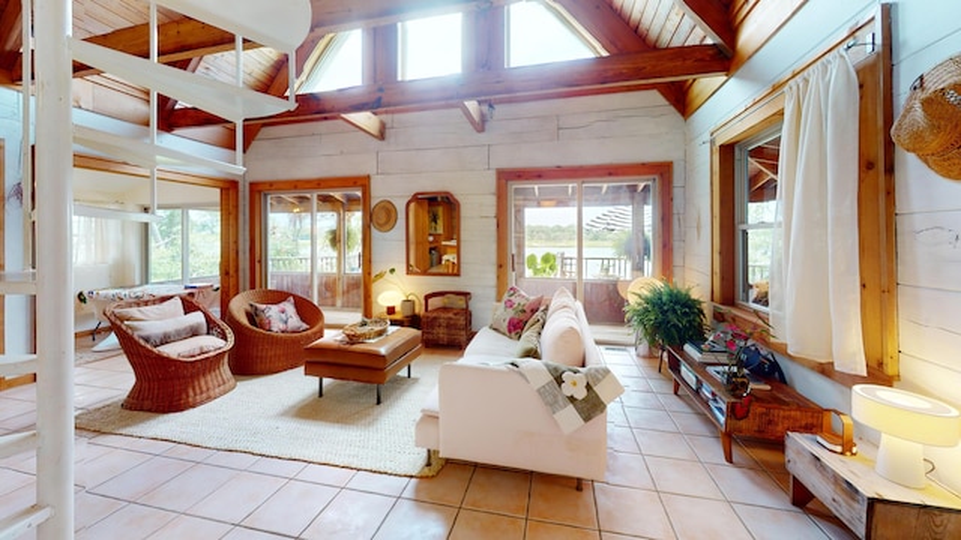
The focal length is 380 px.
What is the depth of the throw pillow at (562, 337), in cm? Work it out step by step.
Endpoints: (564, 307), (564, 366)
Actual size ≈ 31.9 cm
Size in pixels = 366 − 307 = 59 px
Depth = focal length × actual size / size in pixels = 380 × 31.9 / 59 = 205.5 cm
